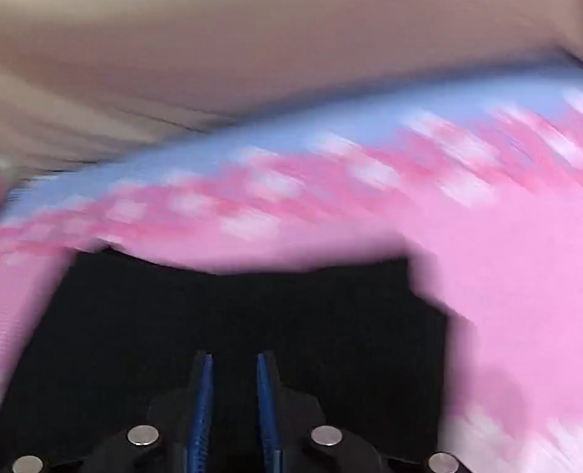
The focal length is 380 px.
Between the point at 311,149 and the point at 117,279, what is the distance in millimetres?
222

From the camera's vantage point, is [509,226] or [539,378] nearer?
[539,378]

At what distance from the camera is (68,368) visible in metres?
0.249

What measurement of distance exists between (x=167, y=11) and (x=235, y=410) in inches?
13.20

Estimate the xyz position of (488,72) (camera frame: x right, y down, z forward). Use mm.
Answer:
(226, -184, 358)

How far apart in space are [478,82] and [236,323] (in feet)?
1.141

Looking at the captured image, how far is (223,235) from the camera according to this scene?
0.327 meters

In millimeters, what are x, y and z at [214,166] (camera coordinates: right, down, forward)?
(-85, -79, 419)

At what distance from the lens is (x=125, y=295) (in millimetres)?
284

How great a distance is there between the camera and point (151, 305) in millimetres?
269

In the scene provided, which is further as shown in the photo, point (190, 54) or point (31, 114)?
point (31, 114)

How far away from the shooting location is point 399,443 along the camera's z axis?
15.8 cm

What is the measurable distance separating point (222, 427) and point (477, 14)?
1.297ft

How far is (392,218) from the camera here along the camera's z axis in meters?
0.276

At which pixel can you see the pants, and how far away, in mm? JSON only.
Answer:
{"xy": [237, 319], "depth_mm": 242}

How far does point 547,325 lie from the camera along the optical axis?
176mm

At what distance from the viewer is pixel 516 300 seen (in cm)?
19.5

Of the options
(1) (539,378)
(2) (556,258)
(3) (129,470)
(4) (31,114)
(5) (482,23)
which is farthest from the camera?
(4) (31,114)
